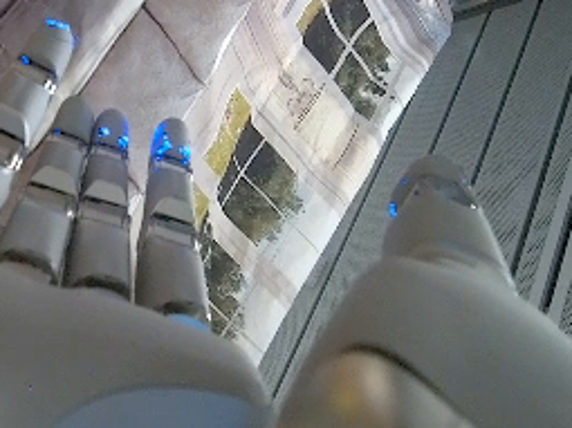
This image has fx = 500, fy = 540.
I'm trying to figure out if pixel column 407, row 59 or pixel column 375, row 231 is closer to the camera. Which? pixel column 407, row 59
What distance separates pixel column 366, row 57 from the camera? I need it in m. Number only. 1.05
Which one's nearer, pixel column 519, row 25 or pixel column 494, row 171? pixel column 494, row 171
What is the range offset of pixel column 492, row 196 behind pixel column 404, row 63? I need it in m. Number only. 0.70
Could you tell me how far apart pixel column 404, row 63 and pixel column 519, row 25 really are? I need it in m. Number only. 1.39
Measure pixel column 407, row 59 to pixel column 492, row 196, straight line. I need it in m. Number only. 0.83
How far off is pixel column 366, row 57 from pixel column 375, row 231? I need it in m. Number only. 1.03
